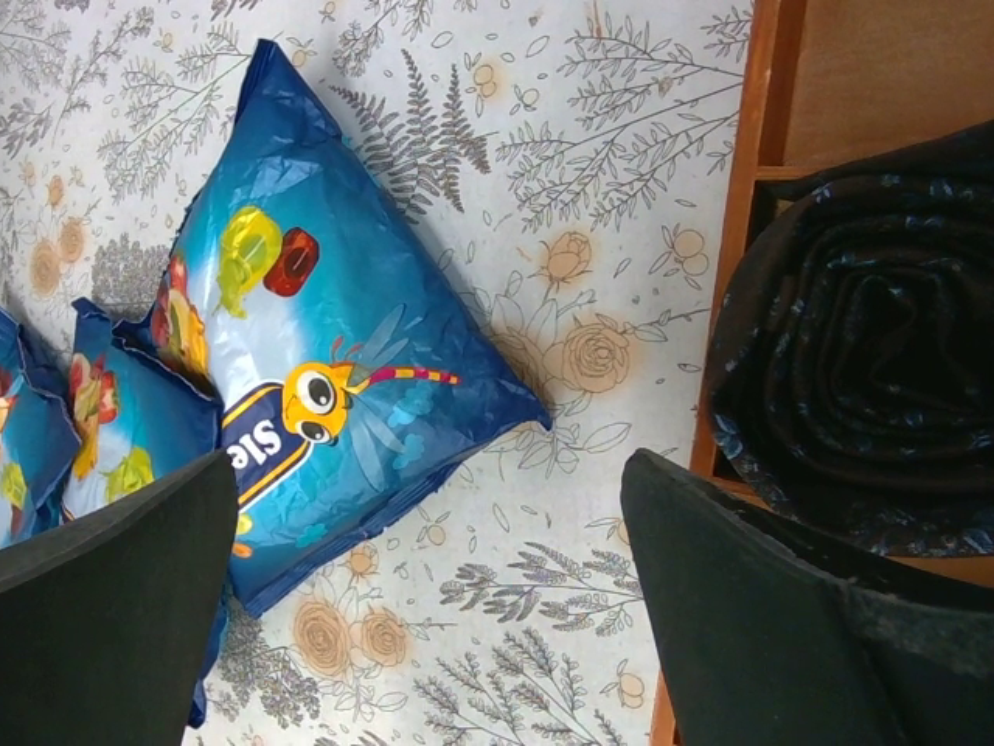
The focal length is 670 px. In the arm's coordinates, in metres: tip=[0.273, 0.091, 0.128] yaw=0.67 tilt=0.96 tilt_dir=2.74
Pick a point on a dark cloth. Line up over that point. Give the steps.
Dark cloth: pixel (893, 376)
Going straight down, the gripper lands at: (617, 410)
Offset right in the picture ≈ 0.086 m
Offset up in the picture ≈ 0.017 m
Picture right, in the arm's axes = (cos(yaw), sin(yaw)) = (cos(0.67), sin(0.67)) = (0.784, 0.621)
Picture up, in the arm's axes = (-sin(yaw), cos(yaw)) = (-0.621, 0.784)
Move = offset right · picture right + offset up · picture up = 0.086 · (0.784, 0.621) + 0.017 · (-0.621, 0.784) = (0.057, 0.067) m
New position = tip + move = (0.273, 0.091) + (0.057, 0.067) = (0.330, 0.158) m
Distance to move = √(0.057² + 0.067²) = 0.088 m
Lined up already (within 0.02 m)? 0.088 ≥ 0.02, so no
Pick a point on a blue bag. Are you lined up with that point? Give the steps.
Blue bag: pixel (308, 311)
Going straight down, the gripper lands at: (617, 410)
Offset right in the picture ≈ -0.112 m
Offset up in the picture ≈ 0.038 m
Picture right, in the arm's axes = (cos(yaw), sin(yaw)) = (cos(0.67), sin(0.67)) = (0.784, 0.621)
Picture up, in the arm's axes = (-sin(yaw), cos(yaw)) = (-0.621, 0.784)
Move = offset right · picture right + offset up · picture up = -0.112 · (0.784, 0.621) + 0.038 · (-0.621, 0.784) = (-0.111, -0.040) m
New position = tip + move = (0.273, 0.091) + (-0.111, -0.040) = (0.162, 0.051) m
Distance to move = √((-0.111)² + (-0.040)²) = 0.118 m
Lined up (within 0.02 m)? 0.118 ≥ 0.02, so no
